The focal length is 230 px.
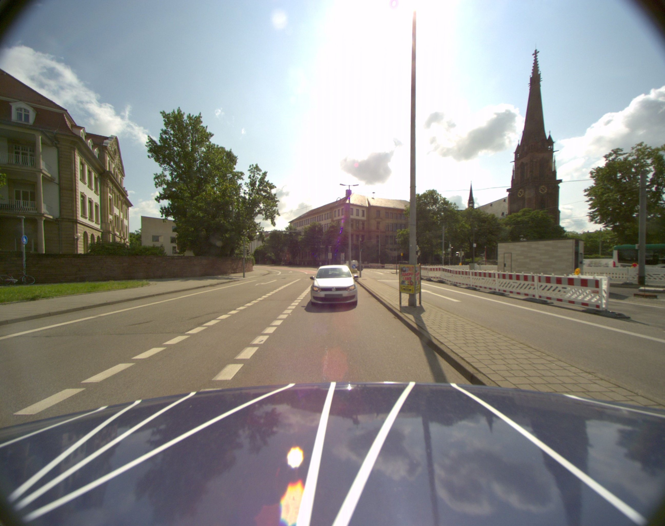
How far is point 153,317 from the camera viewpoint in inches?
304

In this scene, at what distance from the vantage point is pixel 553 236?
70.9 metres

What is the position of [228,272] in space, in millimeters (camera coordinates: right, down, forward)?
(-13969, 965, 30997)

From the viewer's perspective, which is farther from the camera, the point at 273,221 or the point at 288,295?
the point at 273,221

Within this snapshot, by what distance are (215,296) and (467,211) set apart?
67795 millimetres

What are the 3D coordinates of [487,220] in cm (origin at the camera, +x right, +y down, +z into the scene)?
(3976, -1170, 6040)

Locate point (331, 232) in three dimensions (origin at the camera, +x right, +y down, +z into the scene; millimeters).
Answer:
(-726, -8992, 64422)

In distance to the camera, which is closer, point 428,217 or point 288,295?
point 288,295

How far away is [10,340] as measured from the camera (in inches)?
222

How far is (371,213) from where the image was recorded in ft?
250

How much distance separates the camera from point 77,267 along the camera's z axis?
18.1 meters

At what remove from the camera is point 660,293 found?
12.4 metres

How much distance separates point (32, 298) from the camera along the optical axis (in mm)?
9460

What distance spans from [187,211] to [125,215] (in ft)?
110

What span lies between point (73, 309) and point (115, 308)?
45.5 inches

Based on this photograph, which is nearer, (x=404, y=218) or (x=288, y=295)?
(x=288, y=295)

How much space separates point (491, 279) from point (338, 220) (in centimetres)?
6623

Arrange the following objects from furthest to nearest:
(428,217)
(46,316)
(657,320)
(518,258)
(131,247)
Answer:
(428,217), (131,247), (518,258), (46,316), (657,320)

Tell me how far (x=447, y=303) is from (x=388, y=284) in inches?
295

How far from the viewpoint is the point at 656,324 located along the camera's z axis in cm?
628

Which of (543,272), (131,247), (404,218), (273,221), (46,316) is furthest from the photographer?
(404,218)

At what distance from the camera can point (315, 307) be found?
27.4 ft

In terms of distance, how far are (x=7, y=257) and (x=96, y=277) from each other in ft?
14.6
